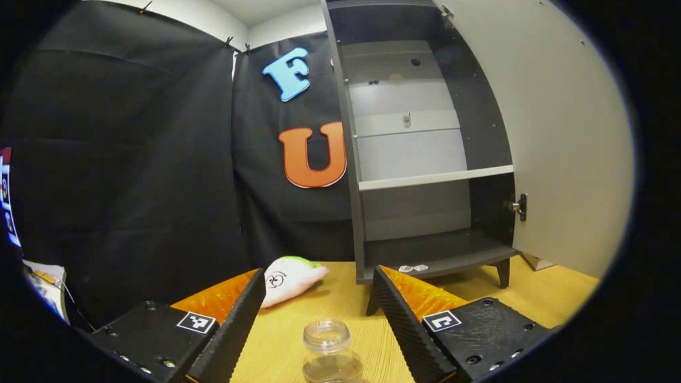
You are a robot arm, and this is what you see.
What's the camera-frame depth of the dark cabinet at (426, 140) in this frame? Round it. 62 cm.
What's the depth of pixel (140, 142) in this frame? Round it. 55 cm.
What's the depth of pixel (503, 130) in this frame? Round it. 35 cm.
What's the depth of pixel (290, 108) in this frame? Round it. 93 cm.
